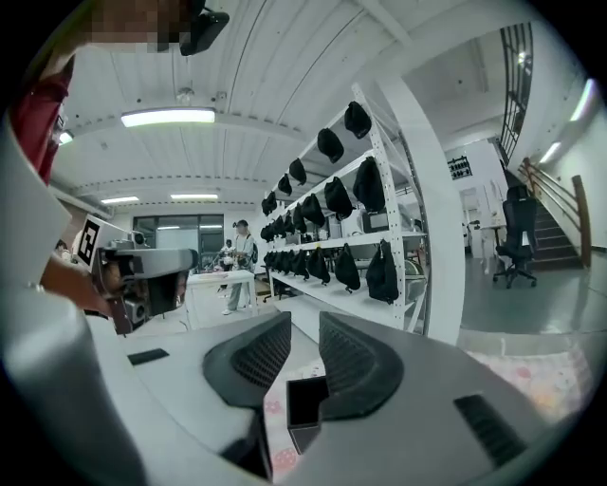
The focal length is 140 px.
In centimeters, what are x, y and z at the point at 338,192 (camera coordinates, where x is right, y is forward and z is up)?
(18.4, 77.8, 28.1)

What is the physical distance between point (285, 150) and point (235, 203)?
10.536 feet

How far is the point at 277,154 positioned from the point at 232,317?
3110 mm

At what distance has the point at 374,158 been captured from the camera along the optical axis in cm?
61.6

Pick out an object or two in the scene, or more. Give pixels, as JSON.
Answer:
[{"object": "holder", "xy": [305, 404]}]

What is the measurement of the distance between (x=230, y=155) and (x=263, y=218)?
2885 mm

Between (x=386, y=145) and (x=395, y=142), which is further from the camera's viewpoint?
(x=395, y=142)

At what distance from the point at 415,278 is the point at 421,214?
529 millimetres

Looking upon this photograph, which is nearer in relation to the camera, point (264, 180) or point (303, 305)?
point (303, 305)

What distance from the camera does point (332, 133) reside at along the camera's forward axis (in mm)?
821

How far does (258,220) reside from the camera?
5.12 m

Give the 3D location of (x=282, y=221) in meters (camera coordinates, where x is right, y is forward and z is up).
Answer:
(-0.272, 1.617, 0.229)

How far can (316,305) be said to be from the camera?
2.09m

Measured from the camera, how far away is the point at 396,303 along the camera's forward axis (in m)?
0.56

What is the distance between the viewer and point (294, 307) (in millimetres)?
2118

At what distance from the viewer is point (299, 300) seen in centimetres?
234.3

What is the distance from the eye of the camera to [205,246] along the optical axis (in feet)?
14.63

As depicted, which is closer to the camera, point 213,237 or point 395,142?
point 395,142
